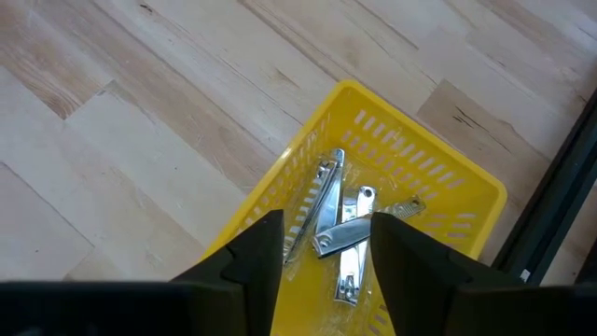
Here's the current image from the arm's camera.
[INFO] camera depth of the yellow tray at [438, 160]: 17.3 cm
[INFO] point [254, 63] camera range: 23.3 cm
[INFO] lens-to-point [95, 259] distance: 19.0 cm
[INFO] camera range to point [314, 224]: 20.0 cm
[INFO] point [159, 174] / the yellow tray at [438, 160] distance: 17.9 cm
